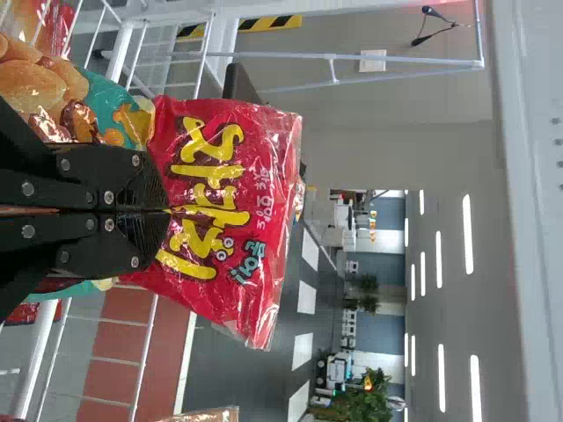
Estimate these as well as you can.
Work out whether point x=121, y=153 or point x=512, y=239 is the more distant one.
Point x=512, y=239
Now find how far point x=121, y=153 is from point x=117, y=247. Give it in cm.
About 3.8 cm
Compare the depth of point x=530, y=62 and point x=363, y=109; which is closer to the camera?
Point x=530, y=62
Who is nearer to the camera, point x=529, y=351 or point x=412, y=87?
Point x=529, y=351
